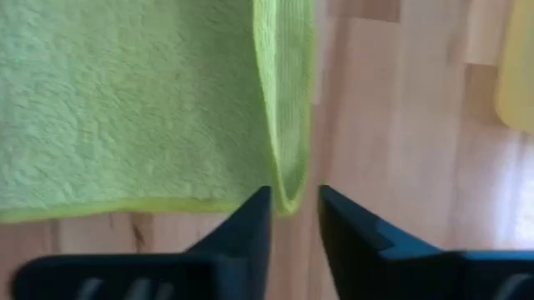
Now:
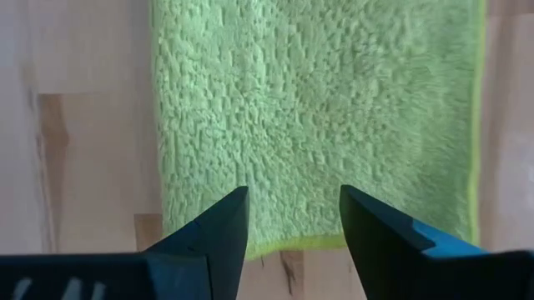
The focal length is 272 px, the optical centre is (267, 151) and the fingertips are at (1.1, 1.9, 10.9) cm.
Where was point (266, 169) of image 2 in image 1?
[112, 129]
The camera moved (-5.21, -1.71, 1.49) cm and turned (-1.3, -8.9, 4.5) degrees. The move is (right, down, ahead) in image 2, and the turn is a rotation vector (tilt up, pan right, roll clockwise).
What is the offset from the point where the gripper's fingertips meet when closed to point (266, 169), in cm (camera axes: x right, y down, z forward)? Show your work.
Same point in image 1: (112, 129)
Lens distortion: small
Corrected for the turn = (112, 129) rotated by (1.3, 8.9, -4.5) degrees = (162, 134)
Shift in x = 162 - 266 = -104 px
Pixels from centre = 162 - 267 = -105 px
Depth = (focal length × move right - pixels from centre × move ahead) / shift = (272 × (-5.21) - (-105) × 1.49) / (-104) = (-1417.12 - (-156.45)) / (-104) = -1260.67 / (-104) = 12.1 cm
Right of the camera = (x - centre x) × depth / focal length = (266 - 267) × 12.1 / 272 = 0.0 cm
Down from the camera = (y - centre y) × depth / focal length = (169 - 151) × 12.1 / 272 = 0.8 cm
From the fingertips = (right, down, depth) - fingertips = (0.0, 0.8, 12.1) - (1.1, 1.9, 10.9) = (-1.1, -1.1, 1.2) cm
Would closing now pinch that exact spot? maybe
